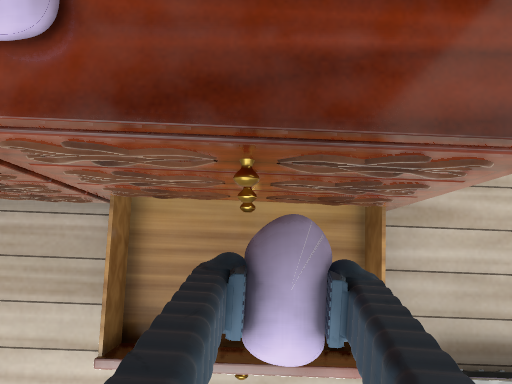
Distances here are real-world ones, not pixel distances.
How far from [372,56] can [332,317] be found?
0.19 metres

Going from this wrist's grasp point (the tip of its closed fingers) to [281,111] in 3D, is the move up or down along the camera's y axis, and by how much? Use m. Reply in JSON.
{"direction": "up", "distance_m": 0.123}

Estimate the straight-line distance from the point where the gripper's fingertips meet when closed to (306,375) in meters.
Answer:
0.53

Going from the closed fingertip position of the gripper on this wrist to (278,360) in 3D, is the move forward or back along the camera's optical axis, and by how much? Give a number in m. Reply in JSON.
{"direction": "back", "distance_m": 0.022}

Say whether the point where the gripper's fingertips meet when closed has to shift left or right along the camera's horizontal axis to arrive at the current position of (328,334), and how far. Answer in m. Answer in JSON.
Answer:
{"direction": "right", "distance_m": 0.022}

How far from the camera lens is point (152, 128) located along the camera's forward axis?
35.1cm

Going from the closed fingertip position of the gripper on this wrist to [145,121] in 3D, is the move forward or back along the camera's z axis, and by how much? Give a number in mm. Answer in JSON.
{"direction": "forward", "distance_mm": 44}

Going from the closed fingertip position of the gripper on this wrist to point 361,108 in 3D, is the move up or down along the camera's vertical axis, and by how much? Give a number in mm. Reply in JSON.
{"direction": "up", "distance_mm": 125}

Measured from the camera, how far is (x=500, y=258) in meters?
1.00

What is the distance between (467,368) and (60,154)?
90.2 cm

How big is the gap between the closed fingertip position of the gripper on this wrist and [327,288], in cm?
2.9

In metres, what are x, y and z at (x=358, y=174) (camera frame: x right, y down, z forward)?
(0.106, -0.018, 0.490)

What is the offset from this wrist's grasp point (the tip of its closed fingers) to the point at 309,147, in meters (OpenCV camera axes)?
(0.024, -0.100, 0.080)

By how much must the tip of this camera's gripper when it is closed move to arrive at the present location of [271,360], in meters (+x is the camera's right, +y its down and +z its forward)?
(-0.009, 0.033, -0.020)

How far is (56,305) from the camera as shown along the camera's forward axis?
38.34 inches

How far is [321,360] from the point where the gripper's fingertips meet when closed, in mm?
569

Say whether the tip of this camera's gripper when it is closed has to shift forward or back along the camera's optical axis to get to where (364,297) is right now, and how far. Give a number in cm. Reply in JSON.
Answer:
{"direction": "back", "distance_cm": 6.2}

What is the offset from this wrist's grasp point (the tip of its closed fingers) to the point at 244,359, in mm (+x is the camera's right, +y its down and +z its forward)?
(-37, 215, 500)

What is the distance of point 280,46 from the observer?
13.70 inches

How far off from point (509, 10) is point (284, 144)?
0.19 meters
